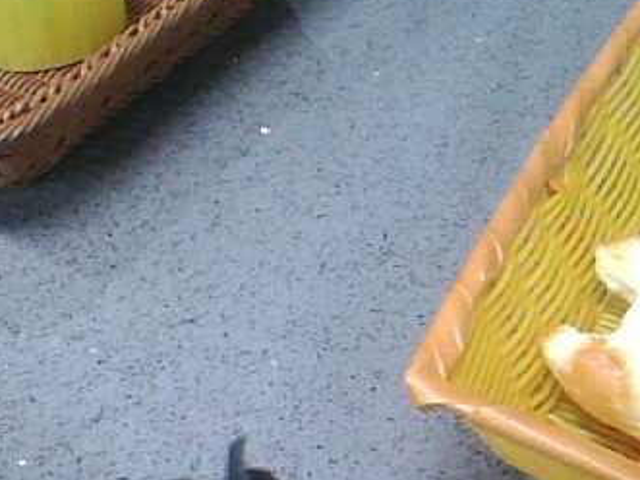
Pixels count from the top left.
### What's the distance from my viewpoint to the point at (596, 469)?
0.289 metres

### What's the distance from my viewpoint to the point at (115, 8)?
0.559 metres

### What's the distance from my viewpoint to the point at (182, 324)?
0.424 metres

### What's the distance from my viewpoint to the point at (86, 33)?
0.547 metres

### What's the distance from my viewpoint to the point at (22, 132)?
0.425 metres

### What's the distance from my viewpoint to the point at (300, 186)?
0.498 metres

